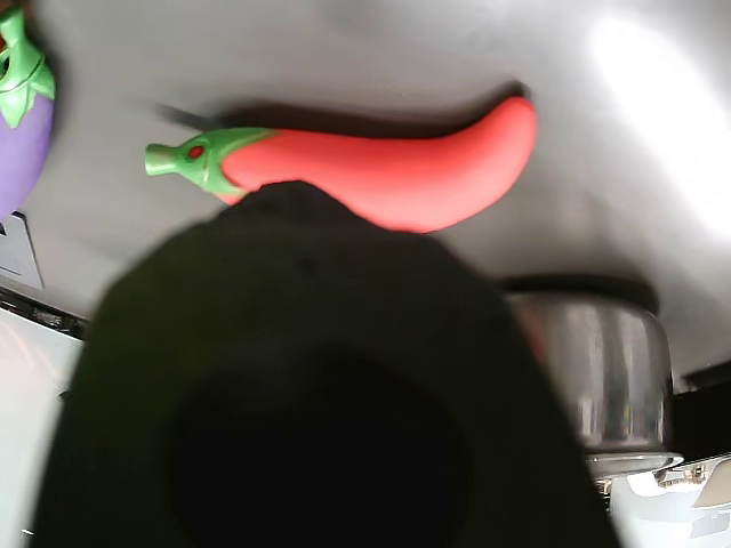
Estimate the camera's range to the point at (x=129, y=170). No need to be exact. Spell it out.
twenty-two centimetres

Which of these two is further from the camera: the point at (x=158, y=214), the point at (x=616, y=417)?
the point at (x=158, y=214)

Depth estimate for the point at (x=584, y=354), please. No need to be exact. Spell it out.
twenty-three centimetres

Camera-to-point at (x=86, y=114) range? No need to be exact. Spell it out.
eighteen centimetres

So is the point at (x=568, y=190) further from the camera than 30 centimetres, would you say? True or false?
false

